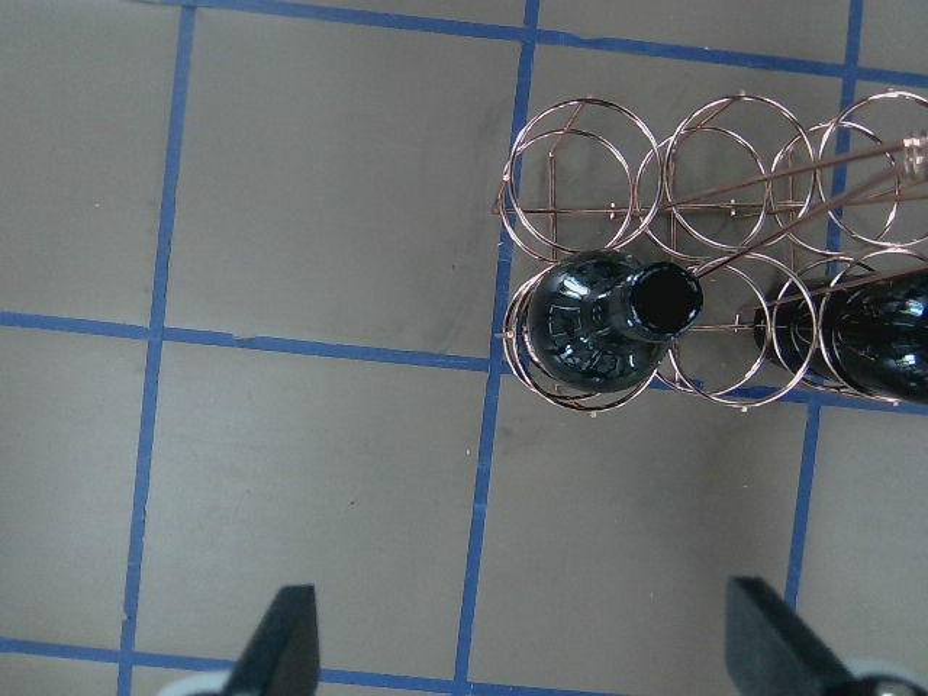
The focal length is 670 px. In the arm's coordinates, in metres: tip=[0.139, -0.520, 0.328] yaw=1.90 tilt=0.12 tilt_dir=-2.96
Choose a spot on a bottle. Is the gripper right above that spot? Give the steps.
Bottle: at (635, 319)
Going straight down, the gripper lands at: (478, 438)
Offset right in the image ≈ 0.048 m
Offset up in the image ≈ 0.069 m
Image right, in the arm's axes = (cos(yaw), sin(yaw)) = (cos(1.90), sin(1.90)) = (-0.323, 0.946)
Image up, in the arm's axes = (-sin(yaw), cos(yaw)) = (-0.946, -0.323)
Move = offset right × image right + offset up × image up = 0.048 × (-0.323, 0.946) + 0.069 × (-0.946, -0.323) = (-0.081, 0.023) m
Goal = tip + move = (0.139, -0.520) + (-0.081, 0.023) = (0.058, -0.497) m
Distance to move = √((-0.081)² + 0.023²) = 0.084 m
Lined up (within 0.02 m)? 0.084 ≥ 0.02, so no
